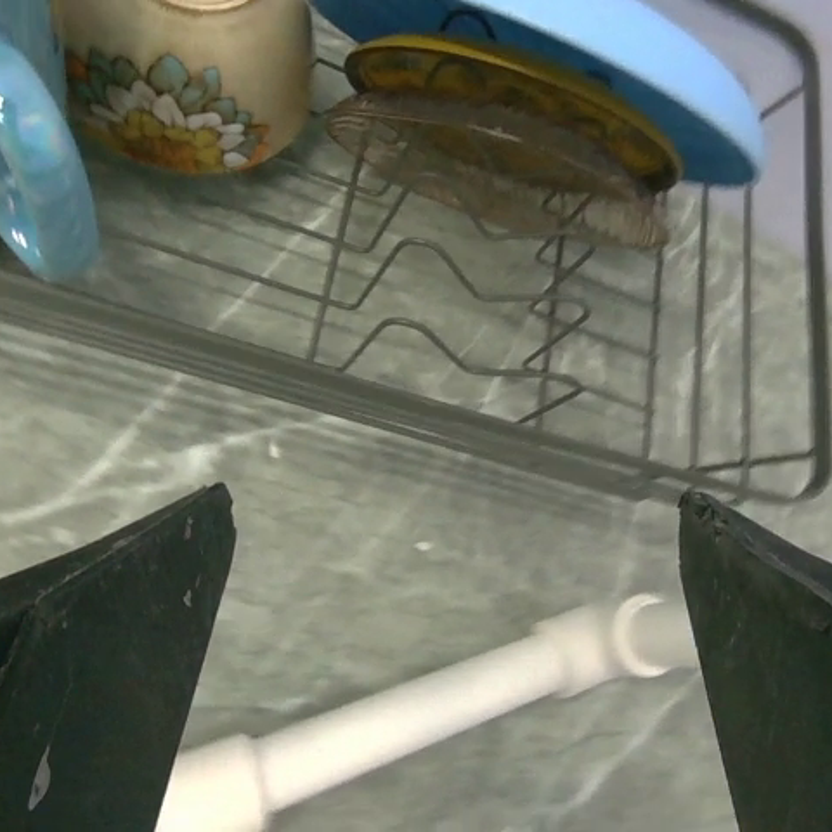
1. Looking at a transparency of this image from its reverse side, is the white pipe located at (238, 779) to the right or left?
right
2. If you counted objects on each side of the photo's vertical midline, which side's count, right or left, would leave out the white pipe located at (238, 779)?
right
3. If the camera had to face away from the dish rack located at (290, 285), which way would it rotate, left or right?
right
